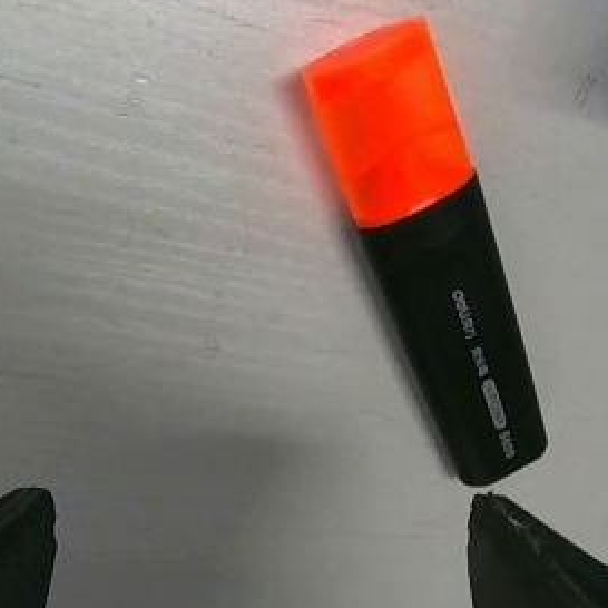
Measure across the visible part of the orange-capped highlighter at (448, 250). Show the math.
Actual size ≈ 2.6 cm
Endpoints: (375, 275), (494, 236)
Apparent size = sqrt((494 - 375)^2 + (275 - 236)^2) = 125 px
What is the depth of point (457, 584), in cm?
23.5
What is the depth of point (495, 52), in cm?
18.1
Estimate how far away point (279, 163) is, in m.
0.18
